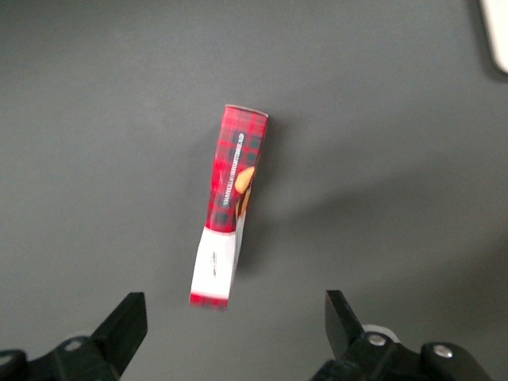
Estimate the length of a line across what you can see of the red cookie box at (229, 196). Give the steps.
True size ~ 20.2 cm
Opposite edges: (207, 307), (247, 109)
Size in pixels = sqrt((247 - 207)**2 + (307 - 109)**2) = 202 px
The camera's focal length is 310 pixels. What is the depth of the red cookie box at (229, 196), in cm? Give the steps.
Depth = focal length * true size / size in pixels = 310 * 20.2 / 202 = 31.0 cm
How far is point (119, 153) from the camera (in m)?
0.392
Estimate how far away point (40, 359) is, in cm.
10.5
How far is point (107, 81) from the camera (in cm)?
37.1
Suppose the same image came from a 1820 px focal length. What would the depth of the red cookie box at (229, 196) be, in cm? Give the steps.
Depth = focal length * true size / size in pixels = 1820 * 20.2 / 202 = 182.0 cm
